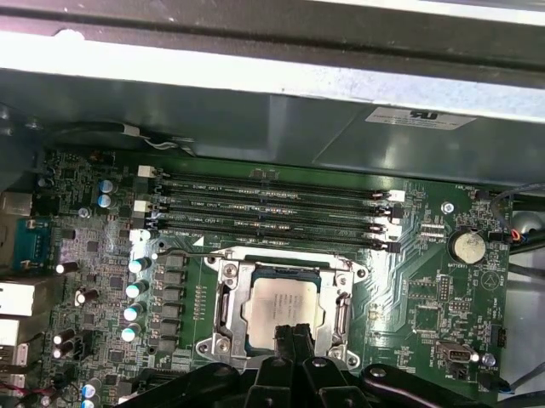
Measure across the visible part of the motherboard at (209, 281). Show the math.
Real span ≈ 30.4 cm
Endpoints: (17, 276), (505, 291)
Span in pixels = sqrt((505 - 17)^2 + (291 - 276)^2) = 488 px
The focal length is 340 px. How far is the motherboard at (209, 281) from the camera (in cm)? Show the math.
Depth = focal length * real span / span in pixels = 340 * 30.4 / 488 = 21.2 cm
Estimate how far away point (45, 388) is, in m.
0.20
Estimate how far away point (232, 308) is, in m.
0.21
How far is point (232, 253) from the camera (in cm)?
21.4
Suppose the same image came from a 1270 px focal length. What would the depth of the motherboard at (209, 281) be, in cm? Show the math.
Depth = focal length * real span / span in pixels = 1270 * 30.4 / 488 = 79.1 cm
